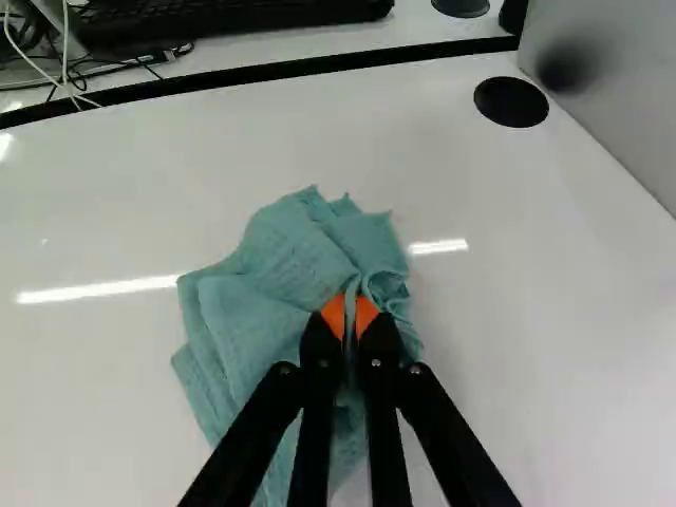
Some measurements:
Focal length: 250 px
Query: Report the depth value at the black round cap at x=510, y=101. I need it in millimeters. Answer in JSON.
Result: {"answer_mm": 306}
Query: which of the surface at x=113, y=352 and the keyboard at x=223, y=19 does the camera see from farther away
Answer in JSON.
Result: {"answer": "keyboard at x=223, y=19"}
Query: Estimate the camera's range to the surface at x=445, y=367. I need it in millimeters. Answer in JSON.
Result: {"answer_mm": 200}
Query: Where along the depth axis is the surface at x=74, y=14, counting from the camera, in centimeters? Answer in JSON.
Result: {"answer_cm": 31.3}
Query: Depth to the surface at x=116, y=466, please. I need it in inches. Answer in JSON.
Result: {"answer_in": 7.0}
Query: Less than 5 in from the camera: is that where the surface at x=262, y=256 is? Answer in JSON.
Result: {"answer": false}
